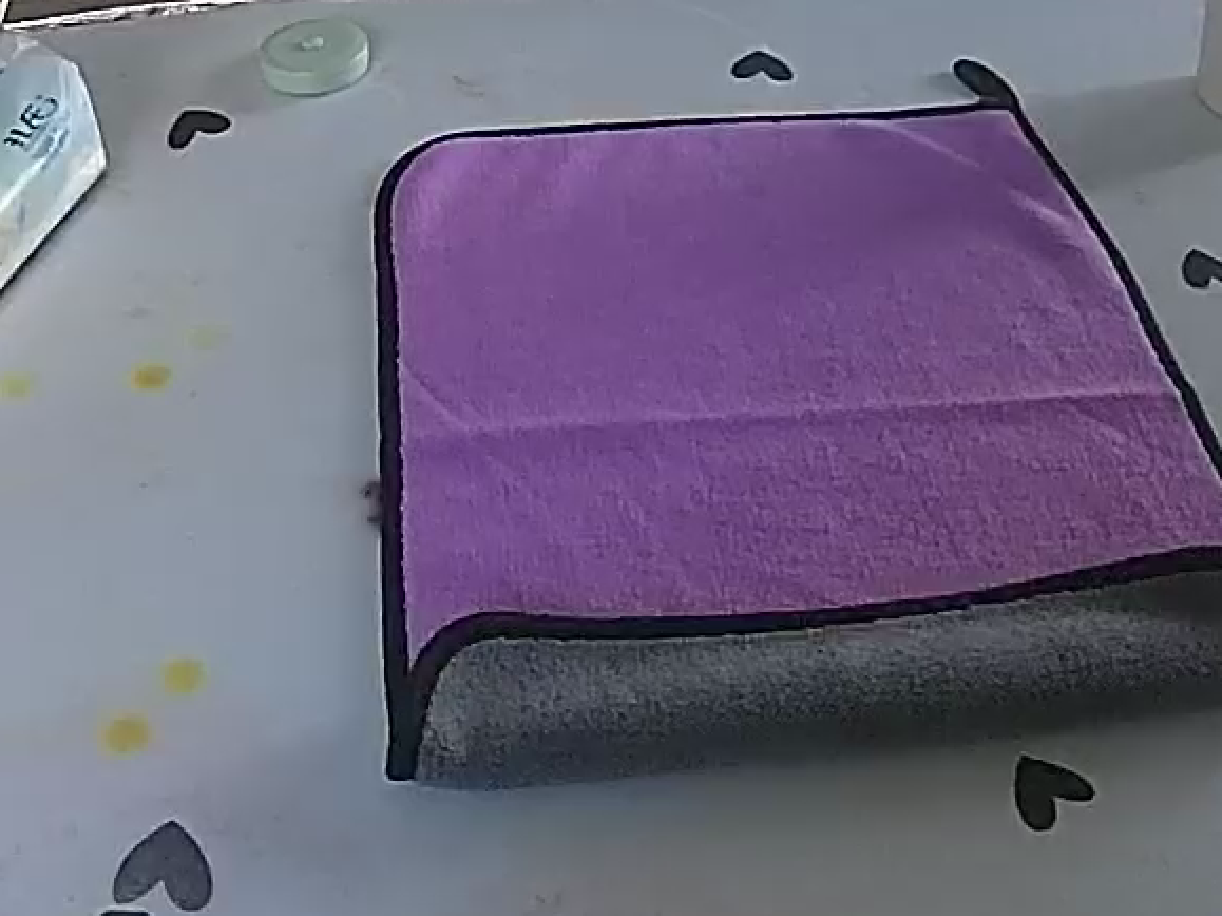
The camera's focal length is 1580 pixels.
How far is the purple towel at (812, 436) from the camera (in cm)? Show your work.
Actual size ≈ 29.3 cm
Edge pixels: (383, 463), (1198, 413)
Size in pixels = √((1198 − 383)² + (463 − 413)²) = 817 px
Distance from the camera = focal length × actual size / size in pixels = 1580 × 29.3 / 817 = 56.7 cm
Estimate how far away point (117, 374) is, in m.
0.542
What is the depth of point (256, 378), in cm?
54.5
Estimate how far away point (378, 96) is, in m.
0.667
